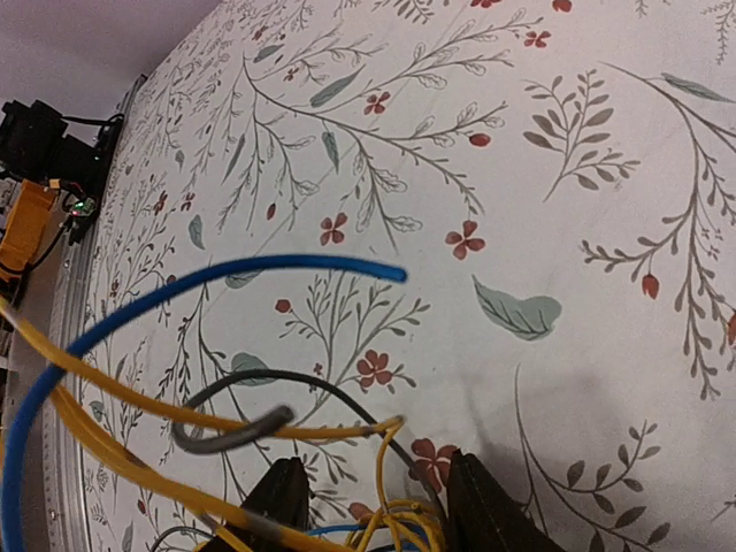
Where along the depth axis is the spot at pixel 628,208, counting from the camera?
About 9 cm.
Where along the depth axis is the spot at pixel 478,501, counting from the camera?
About 7 cm.
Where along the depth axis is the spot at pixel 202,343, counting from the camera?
About 17 cm.
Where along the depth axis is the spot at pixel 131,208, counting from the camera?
About 29 cm.
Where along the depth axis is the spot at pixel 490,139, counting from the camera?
About 13 cm.
